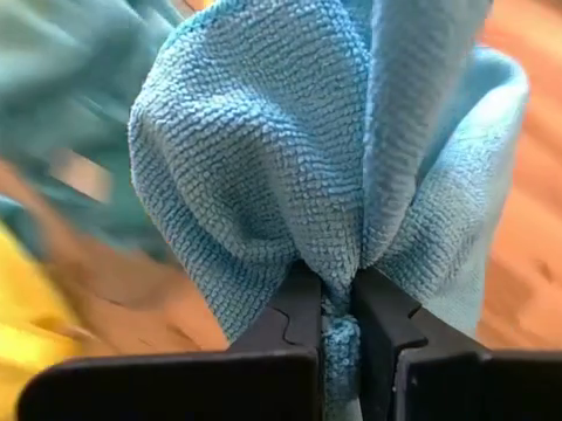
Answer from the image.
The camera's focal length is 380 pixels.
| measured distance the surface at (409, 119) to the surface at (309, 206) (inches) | 1.1 |
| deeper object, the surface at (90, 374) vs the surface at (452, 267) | surface at (452, 267) |
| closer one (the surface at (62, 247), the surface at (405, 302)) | surface at (405, 302) |
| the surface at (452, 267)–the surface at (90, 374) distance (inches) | 3.7 |
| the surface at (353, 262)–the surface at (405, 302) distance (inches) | 0.7 |
